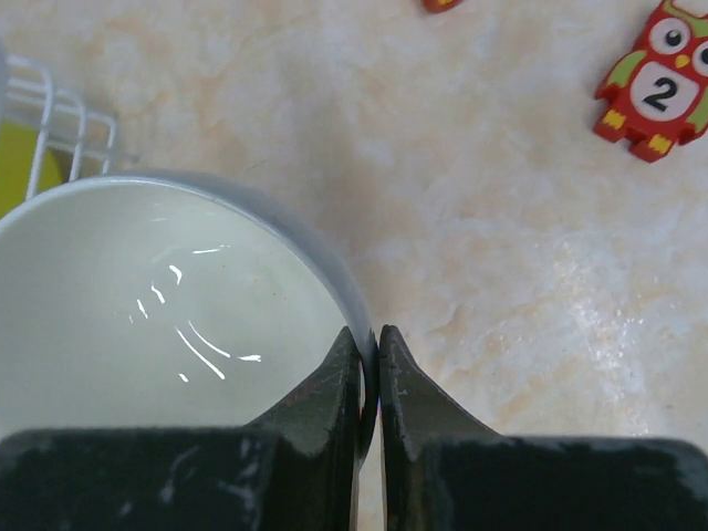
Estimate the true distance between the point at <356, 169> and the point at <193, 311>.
about 137 mm
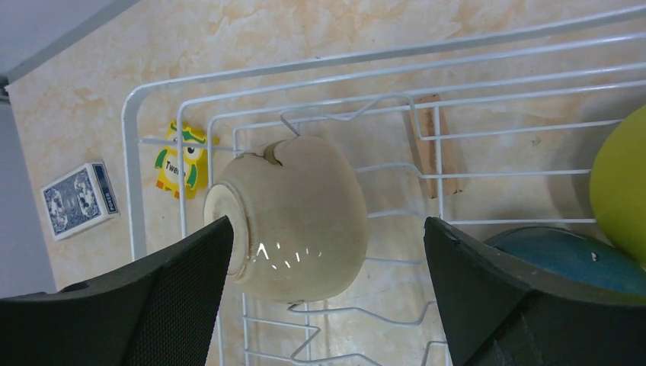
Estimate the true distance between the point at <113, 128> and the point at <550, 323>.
about 426 mm
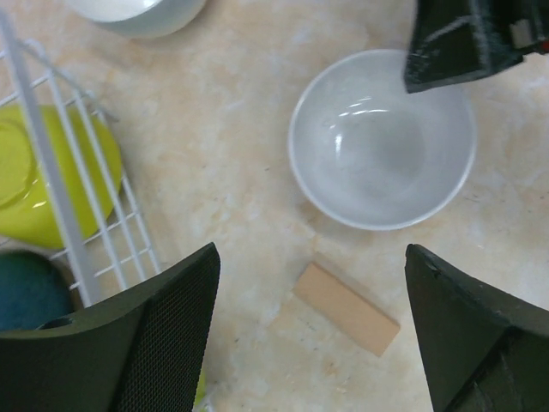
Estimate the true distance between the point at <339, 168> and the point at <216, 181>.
about 99 mm
